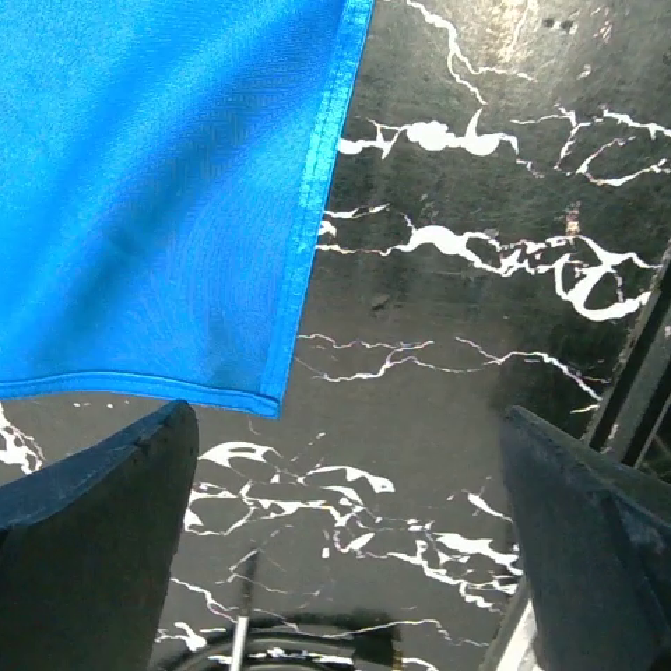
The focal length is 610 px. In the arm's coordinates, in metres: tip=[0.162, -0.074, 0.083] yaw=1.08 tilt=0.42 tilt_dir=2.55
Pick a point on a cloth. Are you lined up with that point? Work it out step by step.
Cloth: at (55, 160)
Spot straight below the gripper: (339, 301)
Error right in the image ≈ -0.088 m
Error up in the image ≈ 0.048 m
Image right, in the arm's axes = (cos(yaw), sin(yaw)) = (cos(1.08), sin(1.08)) = (0.471, 0.882)
Image up, in the arm's axes = (-sin(yaw), cos(yaw)) = (-0.882, 0.471)
Move = error right * image right + error up * image up = -0.088 * (0.471, 0.882) + 0.048 * (-0.882, 0.471) = (-0.084, -0.055) m
Goal = tip + move = (0.162, -0.074) + (-0.084, -0.055) = (0.078, -0.129) m
Distance to move = sqrt((-0.084)^2 + (-0.055)^2) = 0.100 m
Lined up (within 0.02 m)? 0.100 >= 0.02, so no
